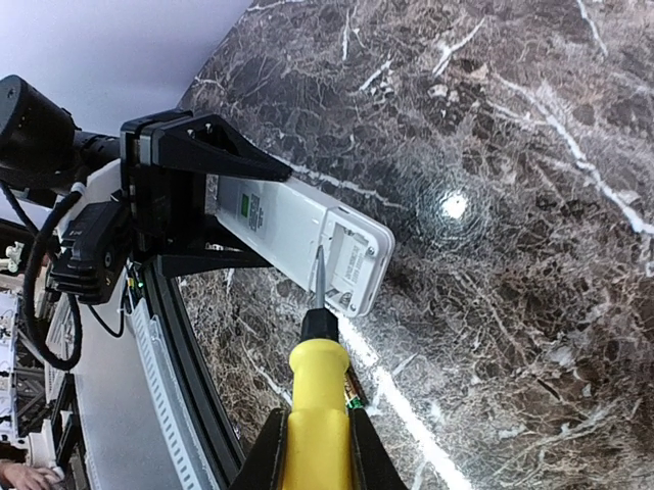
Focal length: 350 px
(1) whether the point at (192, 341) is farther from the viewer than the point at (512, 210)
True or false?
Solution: true
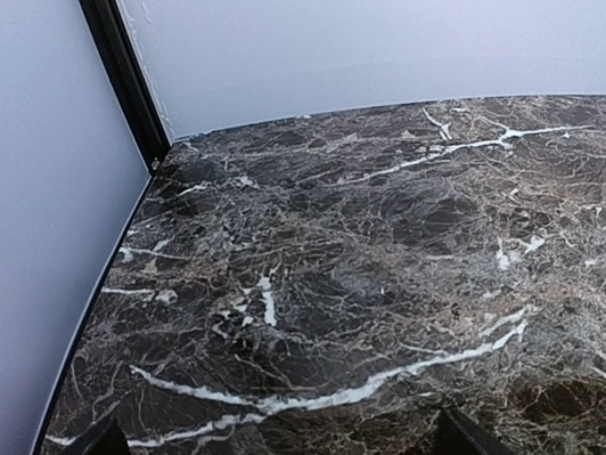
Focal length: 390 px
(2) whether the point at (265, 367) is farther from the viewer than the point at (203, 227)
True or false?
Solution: false
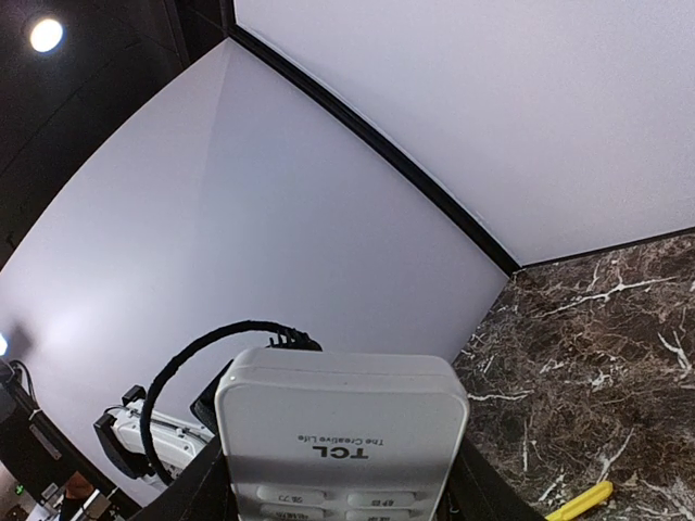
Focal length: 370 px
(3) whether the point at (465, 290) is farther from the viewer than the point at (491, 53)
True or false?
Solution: true
